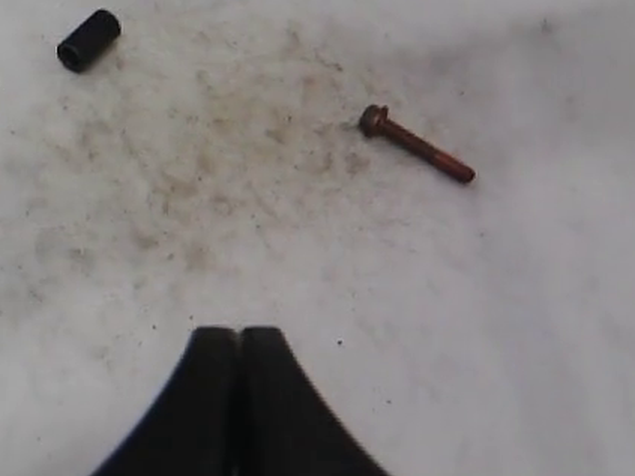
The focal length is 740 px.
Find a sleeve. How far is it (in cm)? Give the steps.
Location: (86, 41)
Opposite edges: (64, 66), (115, 15)
Span in the image = √((115 - 64)² + (66 - 15)²) = 72 px
Real span ≈ 4.0 cm
Distance from the camera = focal length × real span / span in the image = 740 × 4.0 / 72 = 41.1 cm
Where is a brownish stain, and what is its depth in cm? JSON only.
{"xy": [221, 134], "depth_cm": 39.9}
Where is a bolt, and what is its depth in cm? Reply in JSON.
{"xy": [418, 143], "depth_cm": 42.8}
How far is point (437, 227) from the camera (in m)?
0.414
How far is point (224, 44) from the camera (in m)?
0.432
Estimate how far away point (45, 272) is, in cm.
32.9
